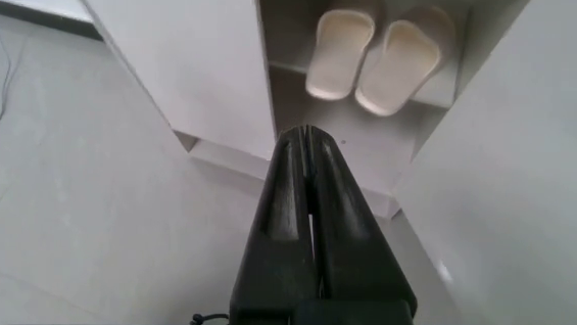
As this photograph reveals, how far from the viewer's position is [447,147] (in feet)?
1.577

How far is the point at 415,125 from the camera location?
2.580 feet

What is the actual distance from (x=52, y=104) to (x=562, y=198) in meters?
1.268

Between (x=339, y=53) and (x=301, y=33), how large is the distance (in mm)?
84

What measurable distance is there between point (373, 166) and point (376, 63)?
27.5 cm

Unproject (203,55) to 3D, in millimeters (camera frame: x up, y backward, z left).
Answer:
(164, -505, 130)

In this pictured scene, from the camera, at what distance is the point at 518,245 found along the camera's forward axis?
41.5cm

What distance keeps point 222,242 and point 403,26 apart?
65.0 centimetres

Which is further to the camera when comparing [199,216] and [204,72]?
[199,216]

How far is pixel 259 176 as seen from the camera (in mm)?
903

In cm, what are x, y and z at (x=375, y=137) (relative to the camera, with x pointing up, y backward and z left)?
(5.9, -78.3, -20.2)

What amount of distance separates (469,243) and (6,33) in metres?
1.551

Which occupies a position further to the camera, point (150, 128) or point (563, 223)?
point (150, 128)

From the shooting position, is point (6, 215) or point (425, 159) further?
point (6, 215)

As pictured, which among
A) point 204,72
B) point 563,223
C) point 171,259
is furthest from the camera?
point 171,259

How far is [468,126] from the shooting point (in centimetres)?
42.3

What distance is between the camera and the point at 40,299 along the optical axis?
84.8cm

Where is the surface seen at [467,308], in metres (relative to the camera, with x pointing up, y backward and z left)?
(-0.255, -0.594, -0.313)

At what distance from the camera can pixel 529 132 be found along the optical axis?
0.341 meters

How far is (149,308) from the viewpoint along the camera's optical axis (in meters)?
0.826

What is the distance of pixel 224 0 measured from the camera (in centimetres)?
39.3

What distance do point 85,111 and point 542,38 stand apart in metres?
1.132

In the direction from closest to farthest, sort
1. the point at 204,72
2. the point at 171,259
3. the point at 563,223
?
the point at 563,223 < the point at 204,72 < the point at 171,259
